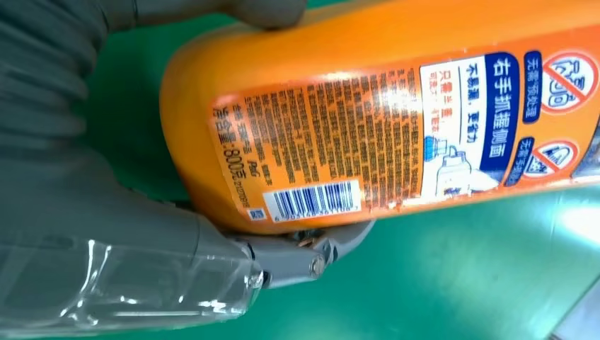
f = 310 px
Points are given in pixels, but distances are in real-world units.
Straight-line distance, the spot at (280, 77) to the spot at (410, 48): 4.5 cm.
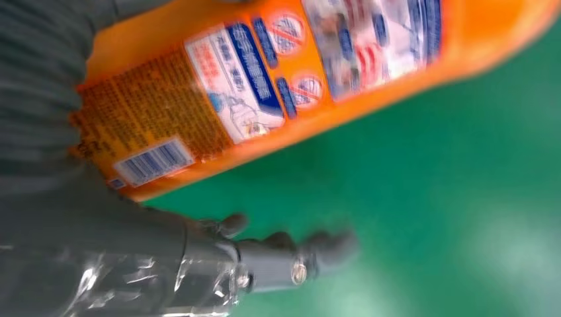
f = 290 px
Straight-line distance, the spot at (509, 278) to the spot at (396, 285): 8.3 cm.
